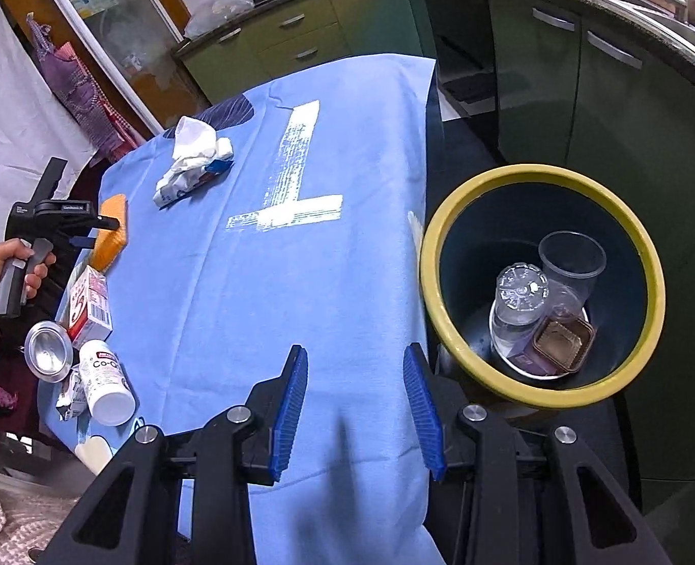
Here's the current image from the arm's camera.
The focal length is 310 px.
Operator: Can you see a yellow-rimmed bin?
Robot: Yes
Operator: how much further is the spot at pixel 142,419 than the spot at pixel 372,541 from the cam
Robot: 8.5cm
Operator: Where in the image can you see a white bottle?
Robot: 108,387
